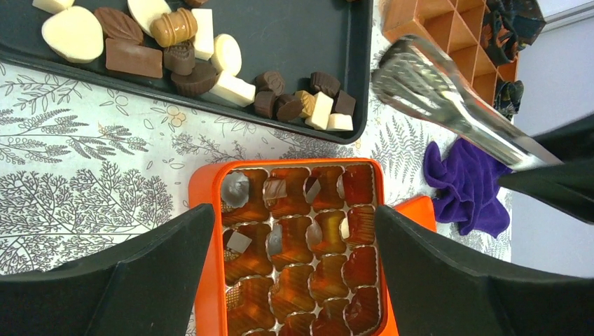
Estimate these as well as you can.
Camera distance of pixel (528, 262)? No need to be exact. -> 719 mm
Distance, pixel (74, 275) to pixel (389, 162)? No need to be exact. -> 396 mm
Estimate, in the real 3D scene, the distance from pixel (472, 146) to pixel (528, 262). No need to be exact. -> 414 mm
